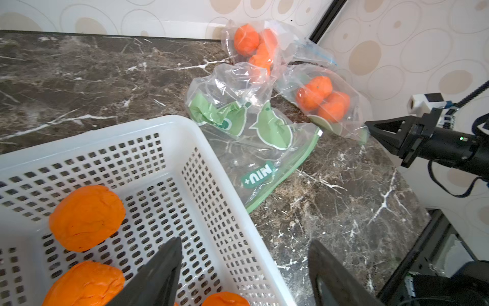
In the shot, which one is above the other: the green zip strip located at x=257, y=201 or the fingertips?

The green zip strip located at x=257, y=201 appears above the fingertips in the shot.

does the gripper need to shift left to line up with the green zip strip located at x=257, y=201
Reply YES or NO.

NO

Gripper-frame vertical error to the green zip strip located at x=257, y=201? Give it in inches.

It's 5.1 in down in the gripper's frame.

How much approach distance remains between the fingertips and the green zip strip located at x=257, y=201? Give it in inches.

Looks like 7.1 in.

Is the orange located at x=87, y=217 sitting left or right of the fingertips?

Left for the orange located at x=87, y=217.

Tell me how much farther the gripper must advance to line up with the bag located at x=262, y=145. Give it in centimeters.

Roughly 23.7 cm ahead of the tips.

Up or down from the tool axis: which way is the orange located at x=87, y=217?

It's down in the gripper's frame.

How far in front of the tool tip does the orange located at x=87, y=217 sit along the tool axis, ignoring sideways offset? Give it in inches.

3.1 in or so.

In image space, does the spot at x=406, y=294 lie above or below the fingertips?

The spot at x=406, y=294 appears below the fingertips in the picture.

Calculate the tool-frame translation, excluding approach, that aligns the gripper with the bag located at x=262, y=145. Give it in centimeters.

It's 3.8 cm right and 5.1 cm down.

